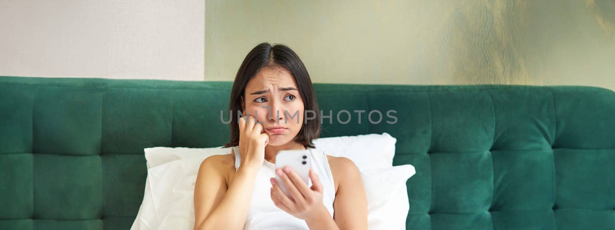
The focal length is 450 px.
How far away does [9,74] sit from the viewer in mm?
1653

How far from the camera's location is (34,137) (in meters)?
1.56

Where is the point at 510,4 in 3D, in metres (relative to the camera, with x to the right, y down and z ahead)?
(0.86, -0.47, 1.91)

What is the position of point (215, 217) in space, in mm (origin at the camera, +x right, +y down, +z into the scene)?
(-235, 262, 1147)

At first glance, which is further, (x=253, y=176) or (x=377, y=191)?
(x=377, y=191)

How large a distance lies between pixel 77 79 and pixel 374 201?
3.69ft

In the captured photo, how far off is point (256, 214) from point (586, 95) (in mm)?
1396

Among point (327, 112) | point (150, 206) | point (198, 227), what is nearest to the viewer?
point (198, 227)

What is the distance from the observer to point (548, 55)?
1938 mm

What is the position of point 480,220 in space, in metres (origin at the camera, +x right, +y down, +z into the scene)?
(0.64, 0.40, 1.68)

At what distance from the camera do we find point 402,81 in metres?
1.87

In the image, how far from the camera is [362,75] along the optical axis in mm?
1835

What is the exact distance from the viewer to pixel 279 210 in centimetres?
128

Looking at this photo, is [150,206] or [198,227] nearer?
[198,227]

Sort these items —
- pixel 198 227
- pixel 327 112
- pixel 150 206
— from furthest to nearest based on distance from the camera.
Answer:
pixel 327 112 > pixel 150 206 > pixel 198 227

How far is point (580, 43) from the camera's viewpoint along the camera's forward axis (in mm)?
1946

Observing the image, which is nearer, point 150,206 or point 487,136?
point 150,206

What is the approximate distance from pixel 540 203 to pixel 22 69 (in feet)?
6.53

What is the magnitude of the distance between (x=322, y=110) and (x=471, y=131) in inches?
22.4

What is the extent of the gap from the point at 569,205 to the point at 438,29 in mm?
850

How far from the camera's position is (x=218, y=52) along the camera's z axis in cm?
175

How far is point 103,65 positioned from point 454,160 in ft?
4.47

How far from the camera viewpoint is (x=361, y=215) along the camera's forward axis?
1.27 meters
